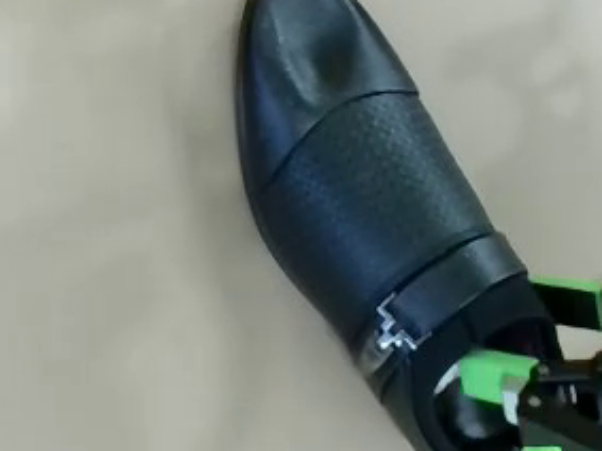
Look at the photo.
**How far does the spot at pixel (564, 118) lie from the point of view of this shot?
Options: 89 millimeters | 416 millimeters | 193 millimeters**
416 millimeters

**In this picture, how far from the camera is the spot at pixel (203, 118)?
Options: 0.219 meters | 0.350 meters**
0.350 meters

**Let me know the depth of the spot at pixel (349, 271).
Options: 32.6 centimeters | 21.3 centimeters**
32.6 centimeters

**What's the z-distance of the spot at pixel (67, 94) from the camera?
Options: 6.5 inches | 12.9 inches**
12.9 inches

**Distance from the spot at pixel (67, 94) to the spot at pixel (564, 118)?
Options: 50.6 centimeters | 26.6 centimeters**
26.6 centimeters

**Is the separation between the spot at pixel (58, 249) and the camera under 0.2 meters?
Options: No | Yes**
No

